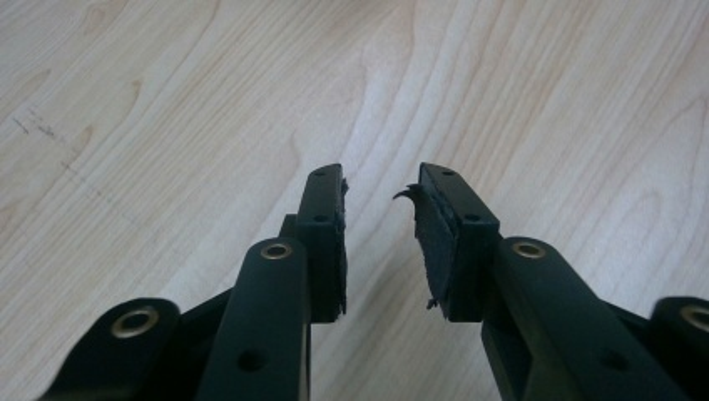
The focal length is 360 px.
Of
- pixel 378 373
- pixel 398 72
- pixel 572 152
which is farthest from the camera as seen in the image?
pixel 398 72

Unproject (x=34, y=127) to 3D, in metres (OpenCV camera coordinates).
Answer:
(-0.165, -0.038, 0.186)

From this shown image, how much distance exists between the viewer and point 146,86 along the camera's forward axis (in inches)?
7.36

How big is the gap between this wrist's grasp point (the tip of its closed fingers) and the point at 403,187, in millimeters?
35

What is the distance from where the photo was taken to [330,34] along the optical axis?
183mm

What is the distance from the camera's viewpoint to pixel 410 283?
12.9 centimetres

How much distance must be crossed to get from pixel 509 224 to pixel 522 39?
0.299ft

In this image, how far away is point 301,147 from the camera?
158mm

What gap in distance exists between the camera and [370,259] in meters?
0.135

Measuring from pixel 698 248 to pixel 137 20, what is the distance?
284mm

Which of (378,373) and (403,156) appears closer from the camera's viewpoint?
(378,373)

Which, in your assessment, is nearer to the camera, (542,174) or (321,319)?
(321,319)

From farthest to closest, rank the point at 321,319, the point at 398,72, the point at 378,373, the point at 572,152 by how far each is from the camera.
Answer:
1. the point at 398,72
2. the point at 572,152
3. the point at 378,373
4. the point at 321,319

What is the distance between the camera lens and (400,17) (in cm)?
18.1

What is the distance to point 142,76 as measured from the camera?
0.624 ft

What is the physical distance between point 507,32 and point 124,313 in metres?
0.182

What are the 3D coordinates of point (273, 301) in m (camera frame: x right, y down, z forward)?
(-0.014, 0.017, 0.062)

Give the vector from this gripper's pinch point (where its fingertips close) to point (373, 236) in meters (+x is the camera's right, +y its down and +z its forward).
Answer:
(-0.003, 0.012, 0.026)

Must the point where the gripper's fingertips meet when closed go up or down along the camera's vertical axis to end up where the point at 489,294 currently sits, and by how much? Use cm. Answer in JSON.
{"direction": "down", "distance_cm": 1.9}

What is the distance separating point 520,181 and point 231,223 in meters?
0.116

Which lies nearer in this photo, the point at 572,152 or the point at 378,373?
the point at 378,373

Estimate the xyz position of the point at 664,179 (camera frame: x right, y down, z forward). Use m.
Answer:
(0.113, -0.008, 0.131)

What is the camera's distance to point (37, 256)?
154 millimetres

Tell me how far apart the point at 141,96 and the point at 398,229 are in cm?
14.9

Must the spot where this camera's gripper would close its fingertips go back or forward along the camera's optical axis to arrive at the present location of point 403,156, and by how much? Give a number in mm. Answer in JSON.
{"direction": "forward", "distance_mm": 38}

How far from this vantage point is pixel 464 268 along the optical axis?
80 millimetres

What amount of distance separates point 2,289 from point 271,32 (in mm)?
167
